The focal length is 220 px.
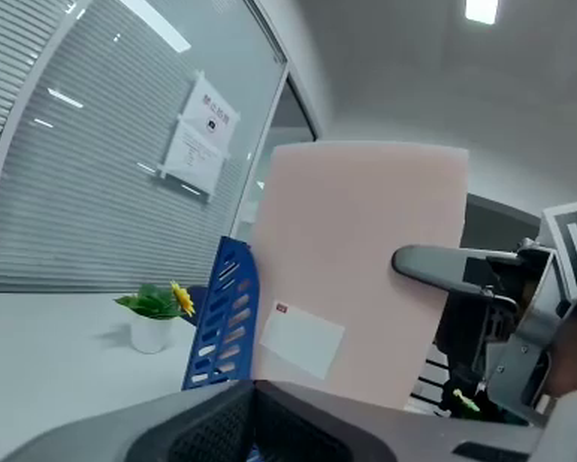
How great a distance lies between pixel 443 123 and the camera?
2186mm

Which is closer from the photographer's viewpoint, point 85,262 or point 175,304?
point 175,304

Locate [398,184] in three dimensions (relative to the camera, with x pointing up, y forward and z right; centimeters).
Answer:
(4.8, 22.5, 11.1)

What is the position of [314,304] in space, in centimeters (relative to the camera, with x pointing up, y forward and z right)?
(-7.3, 21.9, 2.7)

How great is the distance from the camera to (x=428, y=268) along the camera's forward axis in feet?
0.554

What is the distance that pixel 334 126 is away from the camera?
2.603m

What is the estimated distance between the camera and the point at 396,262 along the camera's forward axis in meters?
0.194

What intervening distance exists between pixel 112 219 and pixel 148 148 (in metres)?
0.301

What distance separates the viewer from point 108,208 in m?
0.652

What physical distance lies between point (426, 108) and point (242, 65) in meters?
2.160

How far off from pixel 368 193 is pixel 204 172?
95.2cm

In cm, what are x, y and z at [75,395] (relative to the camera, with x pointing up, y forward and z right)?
(-25.4, 20.3, -33.6)

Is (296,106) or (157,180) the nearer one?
(157,180)

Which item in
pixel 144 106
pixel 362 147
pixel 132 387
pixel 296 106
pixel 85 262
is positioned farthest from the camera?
pixel 296 106

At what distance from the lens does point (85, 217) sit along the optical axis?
0.580 metres

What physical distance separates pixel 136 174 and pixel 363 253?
2.784 feet

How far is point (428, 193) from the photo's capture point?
209 millimetres

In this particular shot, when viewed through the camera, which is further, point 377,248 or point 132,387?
point 132,387

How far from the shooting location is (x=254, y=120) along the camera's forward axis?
1.313 metres

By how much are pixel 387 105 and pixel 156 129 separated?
2.571 metres

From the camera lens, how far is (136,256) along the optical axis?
78.1 cm

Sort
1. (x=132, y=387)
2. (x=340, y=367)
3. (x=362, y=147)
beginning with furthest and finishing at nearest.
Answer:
1. (x=132, y=387)
2. (x=362, y=147)
3. (x=340, y=367)

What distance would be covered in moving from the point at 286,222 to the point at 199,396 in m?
0.211
